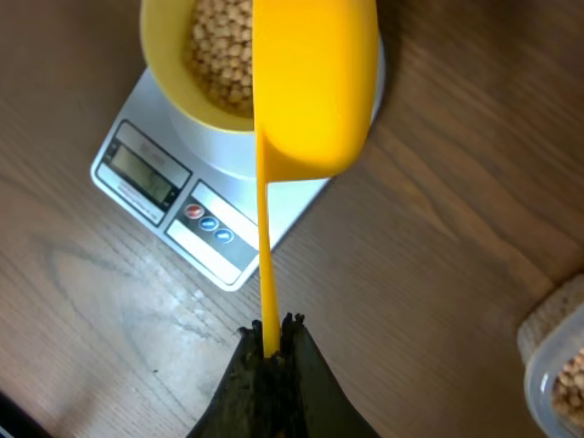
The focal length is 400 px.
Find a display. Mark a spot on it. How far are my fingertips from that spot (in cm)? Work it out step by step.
Where the fingertips would meet: at (263, 362), depth ≈ 9.5 cm
Display: at (128, 164), depth ≈ 30.2 cm
Forward = object depth − fingertip depth = 30.2 − 9.5 = 20.7 cm
Right of the fingertips ≈ -10.4 cm
Down from the fingertips ≈ -7.5 cm
Total distance = √(forward² + right² + down²) = √(20.7² + (-10.4)² + (-7.5)²) = 24.3 cm
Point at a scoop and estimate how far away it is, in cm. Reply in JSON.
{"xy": [312, 79], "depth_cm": 9.1}
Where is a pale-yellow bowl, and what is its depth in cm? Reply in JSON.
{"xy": [179, 90], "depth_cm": 22.9}
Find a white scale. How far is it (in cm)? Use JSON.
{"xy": [174, 168], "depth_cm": 29.2}
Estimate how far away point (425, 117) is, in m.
0.273
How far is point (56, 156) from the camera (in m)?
0.334
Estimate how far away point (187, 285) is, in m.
0.329
